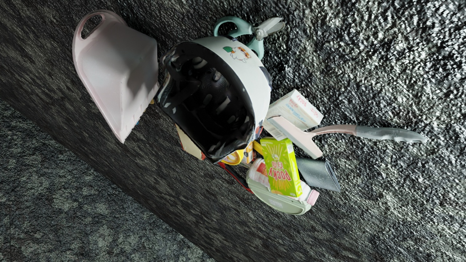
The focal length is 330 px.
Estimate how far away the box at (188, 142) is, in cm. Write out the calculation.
Opposite edges: (175, 124), (205, 157)
Actual span ≈ 13.7 cm
Apparent span = √((205 - 175)² + (157 - 124)²) = 45 px
Distance from the camera = focal length · actual span / apparent span = 330 · 13.7 / 45 = 100.5 cm
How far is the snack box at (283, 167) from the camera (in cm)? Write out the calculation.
Opposite edges: (274, 138), (286, 195)
Actual span ≈ 15.0 cm
Apparent span = √((286 - 274)² + (195 - 138)²) = 58 px
Distance from the camera = focal length · actual span / apparent span = 330 · 15.0 / 58 = 85.3 cm
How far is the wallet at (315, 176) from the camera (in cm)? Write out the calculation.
Opposite edges: (296, 157), (340, 191)
Actual span ≈ 14.3 cm
Apparent span = √((340 - 296)² + (191 - 157)²) = 56 px
Distance from the camera = focal length · actual span / apparent span = 330 · 14.3 / 56 = 84.3 cm
